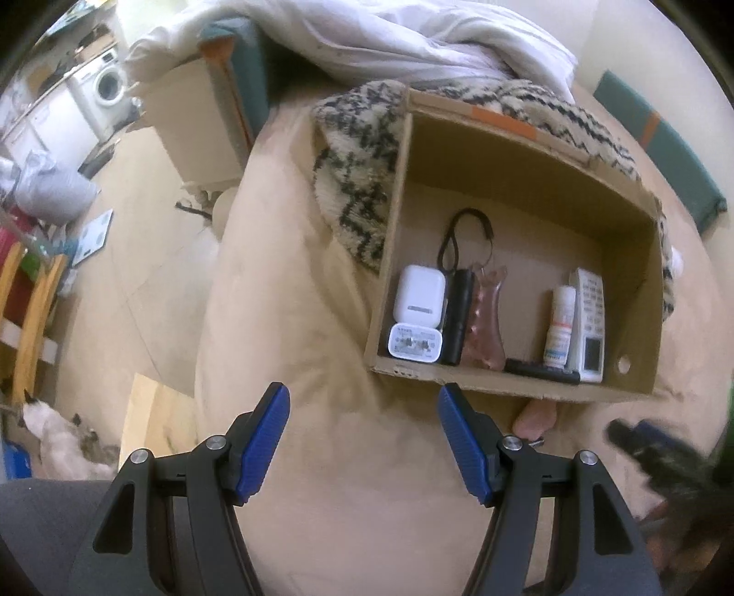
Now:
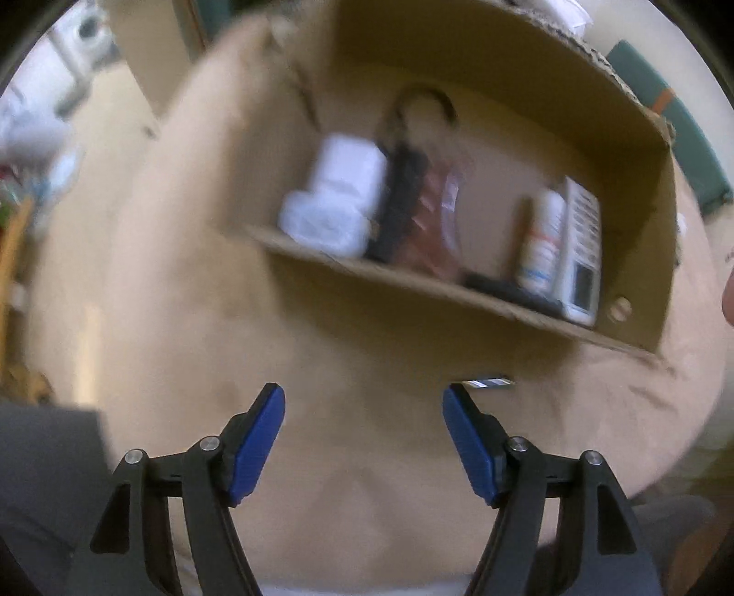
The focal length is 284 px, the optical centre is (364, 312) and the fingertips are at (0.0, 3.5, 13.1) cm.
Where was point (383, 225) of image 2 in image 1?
[450, 335]
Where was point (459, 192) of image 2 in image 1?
[498, 296]
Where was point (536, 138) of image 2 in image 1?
[553, 237]
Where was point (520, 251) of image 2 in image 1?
[545, 338]
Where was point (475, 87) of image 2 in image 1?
[505, 201]
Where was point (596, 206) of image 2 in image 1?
[600, 286]
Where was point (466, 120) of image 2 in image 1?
[499, 232]
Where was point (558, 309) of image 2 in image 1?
[575, 378]
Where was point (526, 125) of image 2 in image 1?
[545, 226]
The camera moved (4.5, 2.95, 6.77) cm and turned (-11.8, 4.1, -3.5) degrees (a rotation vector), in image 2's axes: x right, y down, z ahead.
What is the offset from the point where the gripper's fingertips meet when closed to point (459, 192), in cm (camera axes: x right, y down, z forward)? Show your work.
In image 1: (498, 296)
Lens distortion: too large to triangulate
Depth by eye ≈ 18.2 cm
Right of the camera ≈ 6.8 cm
Down from the camera ≈ -8.6 cm
From the fingertips = (right, down, depth) - fingertips = (6.8, -8.6, 18.2) - (0.0, 3.5, 13.1) = (6.8, -12.1, 5.1) cm
Between the fingers? no
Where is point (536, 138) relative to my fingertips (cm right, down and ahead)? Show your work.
In image 1: (553, 237)
Lens distortion: too large to triangulate
Depth by eye ≈ 17.8 cm
Right of the camera ≈ 15.0 cm
Down from the camera ≈ -15.1 cm
From the fingertips = (right, down, depth) - fingertips = (15.0, -15.1, 17.8) - (0.0, 3.5, 13.1) = (15.0, -18.6, 4.7) cm
Between the fingers? no
